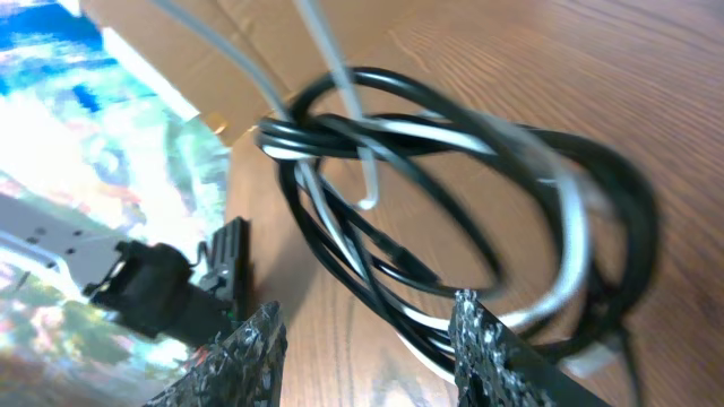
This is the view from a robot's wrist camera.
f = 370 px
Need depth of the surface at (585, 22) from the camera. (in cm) About 47 cm.
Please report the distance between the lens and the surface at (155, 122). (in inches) About 34 in.
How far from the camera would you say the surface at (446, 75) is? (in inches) About 23 in.
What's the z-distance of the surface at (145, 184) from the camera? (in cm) About 95 cm.
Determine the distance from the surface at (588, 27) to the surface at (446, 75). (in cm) About 19 cm.
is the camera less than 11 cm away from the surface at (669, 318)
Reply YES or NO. NO.
